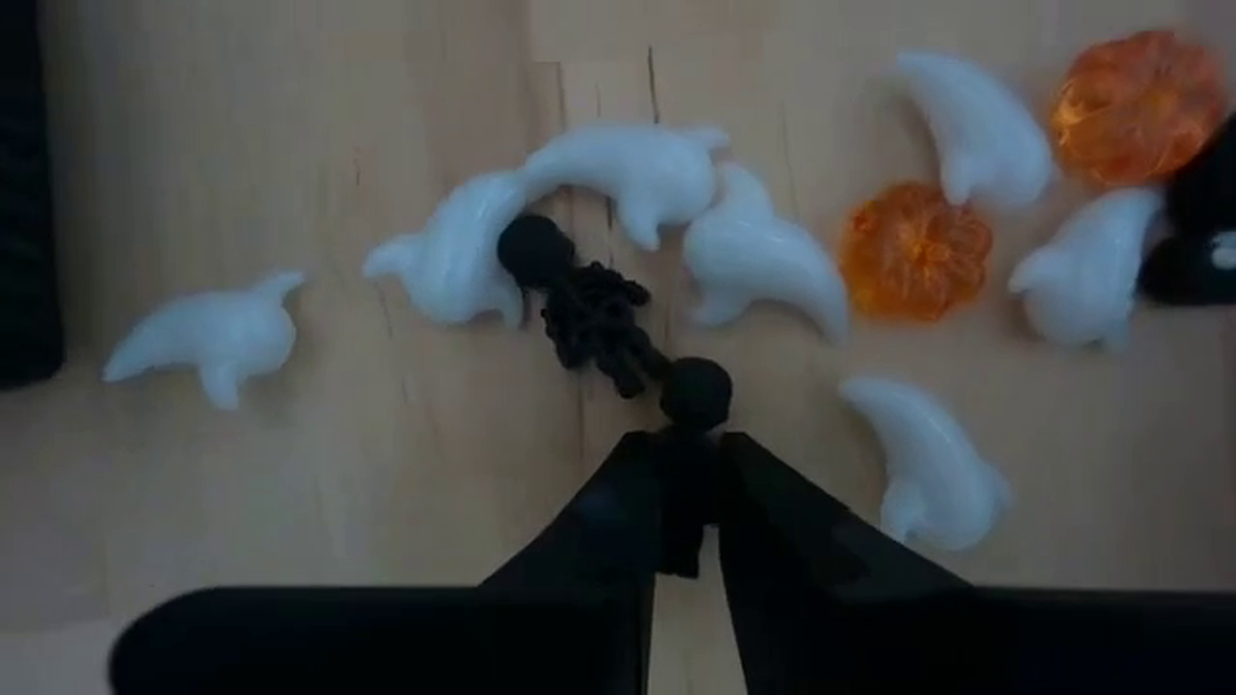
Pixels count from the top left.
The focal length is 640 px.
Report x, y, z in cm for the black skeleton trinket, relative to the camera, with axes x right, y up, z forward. -0.3, 0.5, 10.1
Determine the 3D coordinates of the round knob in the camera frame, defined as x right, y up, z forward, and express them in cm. 1.2, -0.7, 9.9
